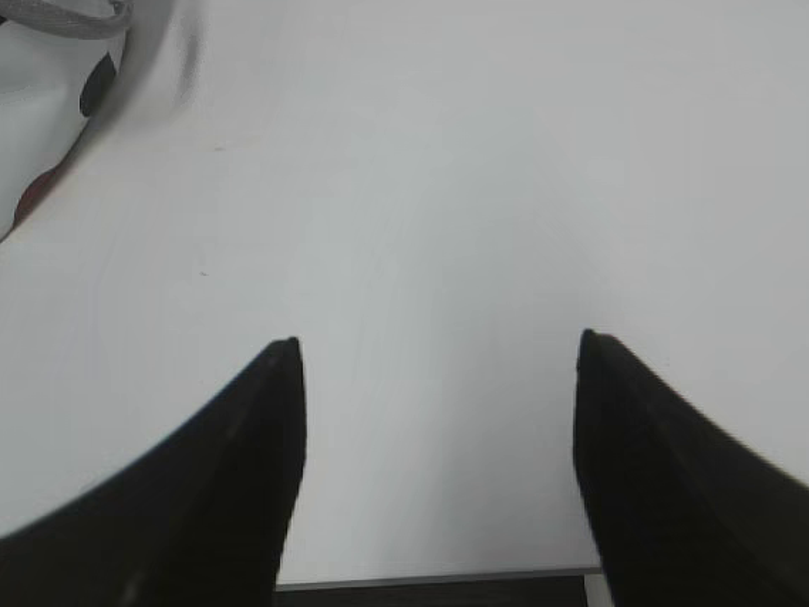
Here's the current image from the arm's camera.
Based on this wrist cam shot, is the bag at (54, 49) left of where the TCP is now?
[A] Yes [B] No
[A]
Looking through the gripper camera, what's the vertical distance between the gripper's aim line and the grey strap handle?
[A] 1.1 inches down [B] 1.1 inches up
[B]
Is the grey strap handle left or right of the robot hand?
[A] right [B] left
[B]
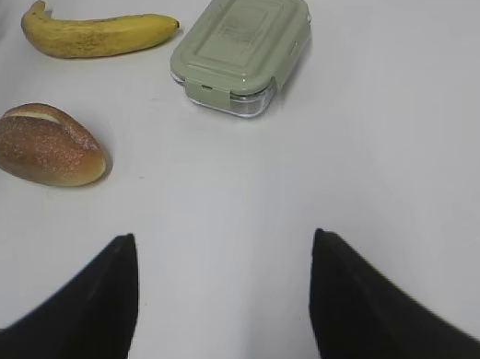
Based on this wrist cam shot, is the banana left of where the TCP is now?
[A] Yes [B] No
[A]
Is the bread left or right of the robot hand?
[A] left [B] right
[A]
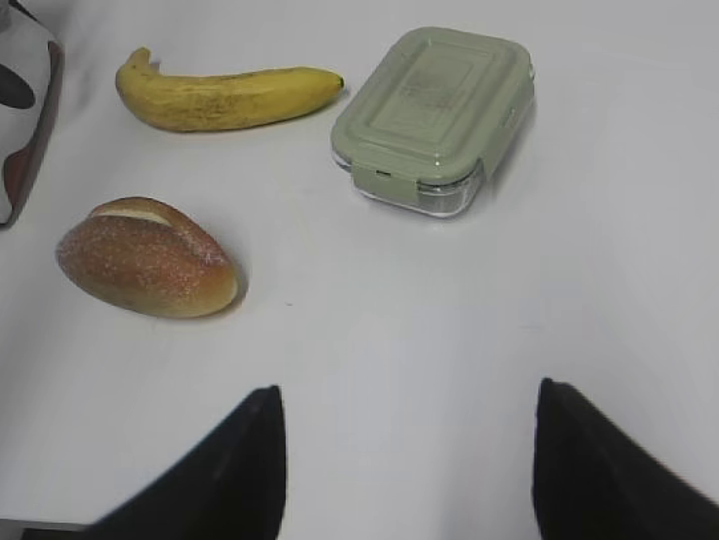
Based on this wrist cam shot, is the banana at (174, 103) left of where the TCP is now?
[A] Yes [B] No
[A]
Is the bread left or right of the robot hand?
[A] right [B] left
[B]
